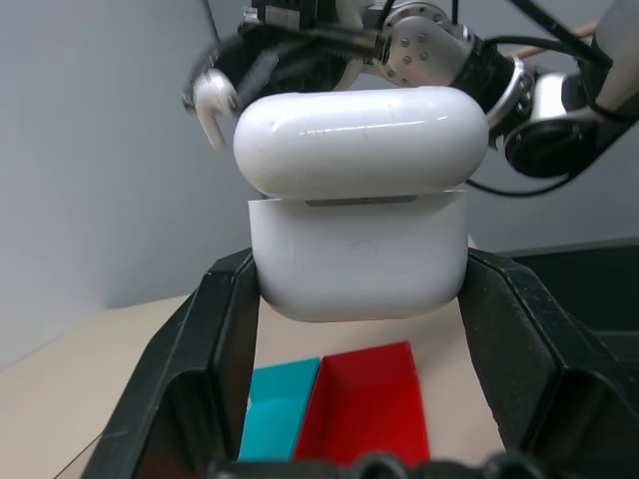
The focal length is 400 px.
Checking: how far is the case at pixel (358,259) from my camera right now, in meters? 0.085 m.
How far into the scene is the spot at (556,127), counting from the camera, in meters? 0.291 m.
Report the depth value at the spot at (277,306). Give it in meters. 0.089 m.
